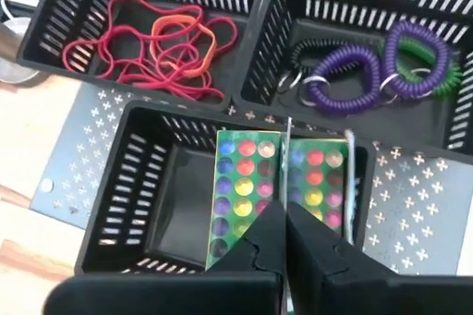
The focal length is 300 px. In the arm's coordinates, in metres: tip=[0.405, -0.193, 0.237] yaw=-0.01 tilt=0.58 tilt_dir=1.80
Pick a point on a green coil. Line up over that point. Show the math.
Green coil: pixel (412, 47)
Where the gripper would land: (297, 218)
Offset right in the picture ≈ 0.086 m
Offset up in the picture ≈ 0.121 m
Picture right, in the arm's axes = (cos(yaw), sin(yaw)) = (cos(-0.01), sin(-0.01)) = (1.000, -0.010)
Picture up, in the arm's axes = (-sin(yaw), cos(yaw)) = (0.010, 1.000)
Move = offset right * picture right + offset up * picture up = 0.086 * (1.000, -0.010) + 0.121 * (0.010, 1.000) = (0.087, 0.120) m
New position = tip + move = (0.405, -0.193) + (0.087, 0.120) = (0.492, -0.073) m
Length of the move = sqrt(0.087^2 + 0.120^2) = 0.148 m
Lined up before the move (within 0.02 m)? 0.148 >= 0.02, so no
